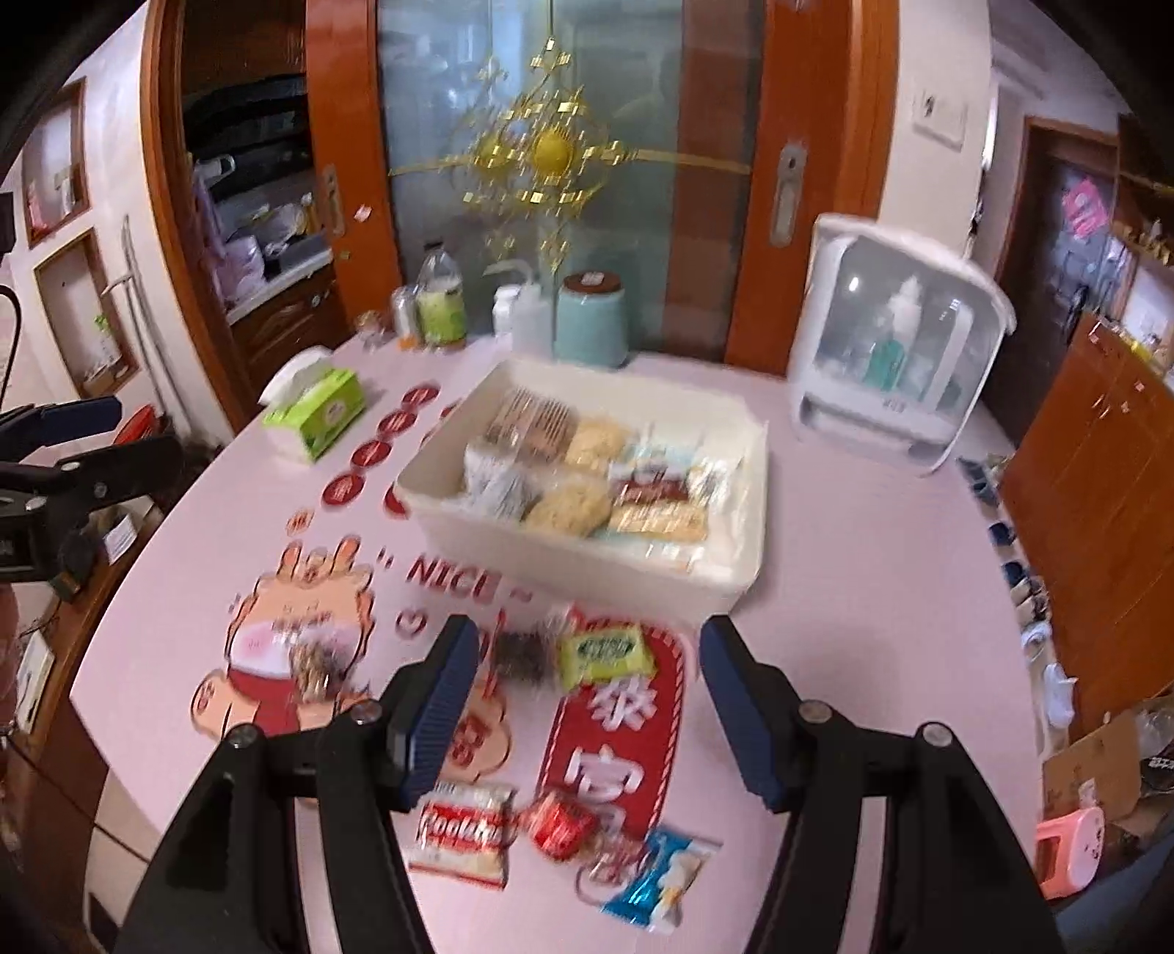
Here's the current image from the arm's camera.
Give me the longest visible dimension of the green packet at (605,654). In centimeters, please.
7.1 cm
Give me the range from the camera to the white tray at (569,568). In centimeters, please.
36.1 cm
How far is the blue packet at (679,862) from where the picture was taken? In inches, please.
8.7 in
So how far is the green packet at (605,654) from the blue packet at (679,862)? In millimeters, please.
174 mm
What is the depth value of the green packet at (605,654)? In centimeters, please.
34.2 cm
